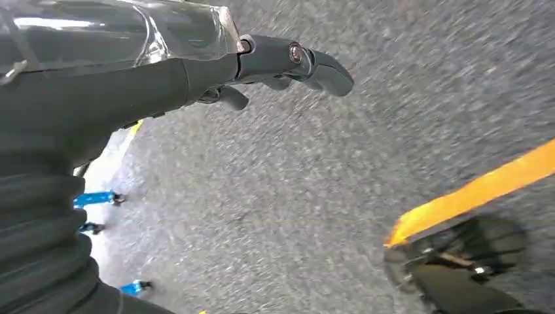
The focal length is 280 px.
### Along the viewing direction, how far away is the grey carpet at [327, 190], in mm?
452 mm

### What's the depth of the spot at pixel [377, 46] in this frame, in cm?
41.4 cm

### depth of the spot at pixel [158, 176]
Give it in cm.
64.4 cm

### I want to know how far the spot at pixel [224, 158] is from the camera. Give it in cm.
55.2 cm

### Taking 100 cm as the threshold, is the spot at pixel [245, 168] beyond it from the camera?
no

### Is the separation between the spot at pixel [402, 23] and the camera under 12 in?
no

